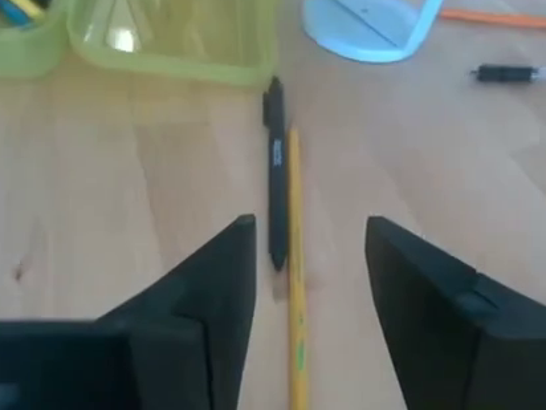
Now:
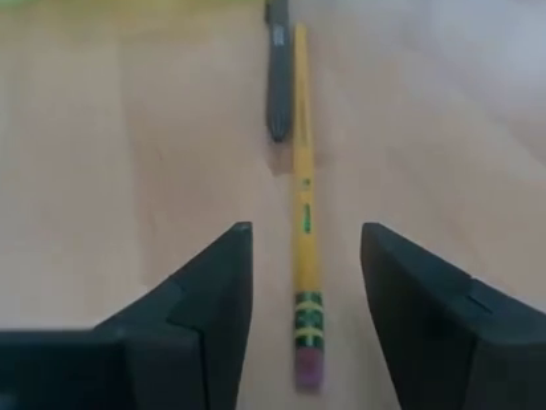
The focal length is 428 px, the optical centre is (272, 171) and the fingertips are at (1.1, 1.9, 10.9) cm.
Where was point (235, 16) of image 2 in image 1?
[233, 105]
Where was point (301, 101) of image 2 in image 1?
[296, 226]
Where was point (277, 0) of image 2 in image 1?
[274, 99]
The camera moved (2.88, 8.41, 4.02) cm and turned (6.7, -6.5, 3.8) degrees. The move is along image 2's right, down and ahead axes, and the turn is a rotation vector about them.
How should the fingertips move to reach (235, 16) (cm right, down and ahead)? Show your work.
Match in image 1: (233, 105)
Lens distortion: small
With the camera's turn undone = (233, 105) rotated by (-6.7, 6.5, -3.8) degrees = (279, 157)
Parallax in y = 157 - 16 = 141 px
Pixels from centre = 157 - 171 = -14 px
Depth = (focal length * move down - pixels from centre * move ahead) / parallax = (428 * 8.41 - (-14) * 4.02) / 141 = (3599.48 - (-56.28)) / 141 = 3655.76 / 141 = 25.9 cm
Right of the camera = (x - centre x) * depth / focal length = (235 - 272) * 25.9 / 428 = -2.2 cm
Down from the camera = (y - centre y) * depth / focal length = (16 - 171) * 25.9 / 428 = -9.4 cm
Offset = (right, down, depth) - fingertips = (-2.2, -9.4, 25.9) - (1.1, 1.9, 10.9) = (-3.3, -11.3, 15.0) cm
Is that point where the fingertips would close? no
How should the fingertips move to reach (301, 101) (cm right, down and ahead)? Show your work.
Match in image 1: (296, 226)
Lens distortion: small
With the camera's turn undone = (296, 226) rotated by (-6.7, 6.5, -3.8) degrees = (352, 276)
Parallax in y = 276 - 101 = 175 px
Pixels from centre = 276 - 171 = 105 px
Depth = (focal length * move down - pixels from centre * move ahead) / parallax = (428 * 8.41 - 105 * 4.02) / 175 = (3599.48 - 422.1) / 175 = 3177.38 / 175 = 18.2 cm
Right of the camera = (x - centre x) * depth / focal length = (301 - 272) * 18.2 / 428 = 1.2 cm
Down from the camera = (y - centre y) * depth / focal length = (101 - 171) * 18.2 / 428 = -3.0 cm
Offset = (right, down, depth) - fingertips = (1.2, -3.0, 18.2) - (1.1, 1.9, 10.9) = (0.1, -4.9, 7.3) cm
Is that point where the fingertips would close? no
